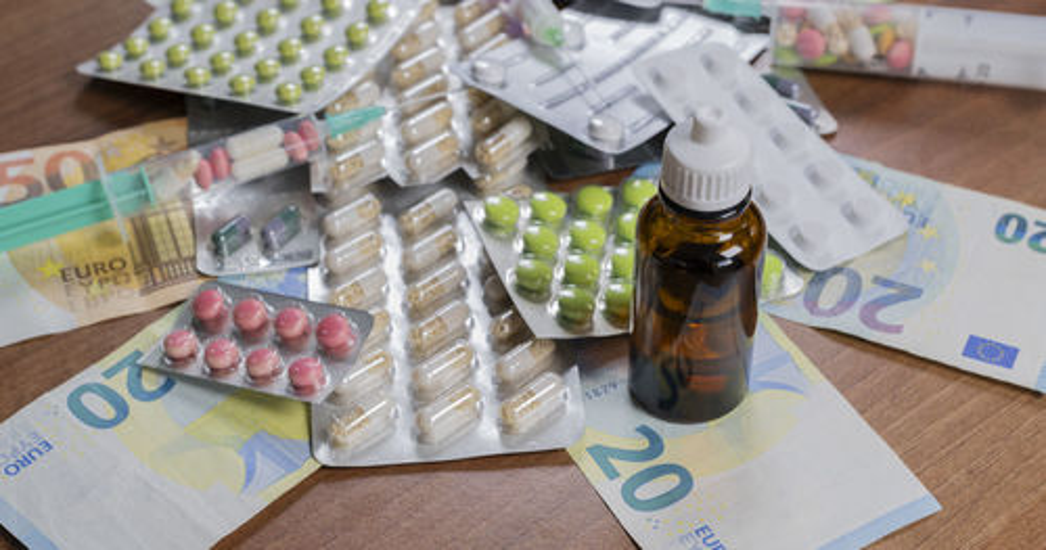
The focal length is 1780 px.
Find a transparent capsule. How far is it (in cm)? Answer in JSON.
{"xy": [362, 423], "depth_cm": 47.2}
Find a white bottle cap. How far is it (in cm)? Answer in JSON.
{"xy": [708, 162], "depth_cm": 41.3}
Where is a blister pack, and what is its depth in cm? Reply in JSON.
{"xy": [434, 341], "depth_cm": 49.3}
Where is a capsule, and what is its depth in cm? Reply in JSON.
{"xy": [442, 371], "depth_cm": 48.3}
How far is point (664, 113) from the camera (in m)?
0.54
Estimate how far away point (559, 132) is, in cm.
55.5
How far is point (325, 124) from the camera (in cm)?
54.5
